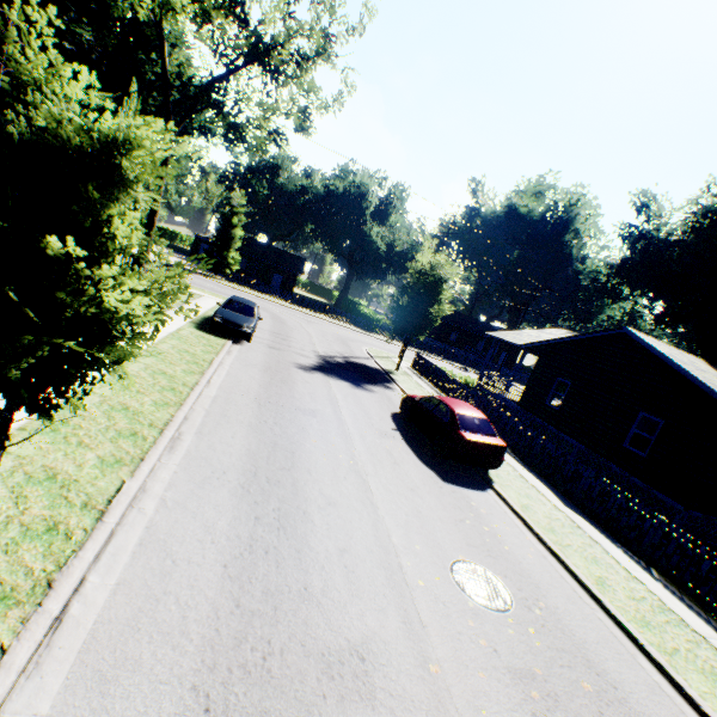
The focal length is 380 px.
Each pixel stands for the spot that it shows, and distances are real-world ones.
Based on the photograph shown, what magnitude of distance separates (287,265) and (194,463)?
159 feet

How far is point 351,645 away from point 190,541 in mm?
2547

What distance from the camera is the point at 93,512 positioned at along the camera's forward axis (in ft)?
16.7

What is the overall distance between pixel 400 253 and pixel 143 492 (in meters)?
60.0

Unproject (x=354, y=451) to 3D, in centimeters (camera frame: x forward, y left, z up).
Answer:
(1033, 11, -251)

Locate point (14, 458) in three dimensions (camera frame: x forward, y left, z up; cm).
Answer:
(549, 493, -143)

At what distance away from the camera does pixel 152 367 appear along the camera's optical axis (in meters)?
10.6

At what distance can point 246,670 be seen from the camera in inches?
156

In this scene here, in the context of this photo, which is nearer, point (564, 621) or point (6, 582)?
point (6, 582)

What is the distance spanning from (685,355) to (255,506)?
19.7m

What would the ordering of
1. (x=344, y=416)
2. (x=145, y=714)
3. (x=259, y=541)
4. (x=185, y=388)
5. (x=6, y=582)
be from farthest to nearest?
(x=344, y=416)
(x=185, y=388)
(x=259, y=541)
(x=6, y=582)
(x=145, y=714)

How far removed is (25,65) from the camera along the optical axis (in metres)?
3.19

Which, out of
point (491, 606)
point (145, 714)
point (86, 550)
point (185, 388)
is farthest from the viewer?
point (185, 388)

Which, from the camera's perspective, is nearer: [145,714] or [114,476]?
[145,714]

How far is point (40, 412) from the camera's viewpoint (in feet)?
12.2

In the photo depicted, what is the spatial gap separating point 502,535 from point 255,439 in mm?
6156

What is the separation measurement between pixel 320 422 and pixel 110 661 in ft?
26.3

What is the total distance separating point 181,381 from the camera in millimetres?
10341

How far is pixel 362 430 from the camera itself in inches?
477

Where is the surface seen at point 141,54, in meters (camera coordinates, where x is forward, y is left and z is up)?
(46.38, 26.17, 36.68)

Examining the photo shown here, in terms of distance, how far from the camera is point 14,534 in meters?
4.37

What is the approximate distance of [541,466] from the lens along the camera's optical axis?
47.5 feet
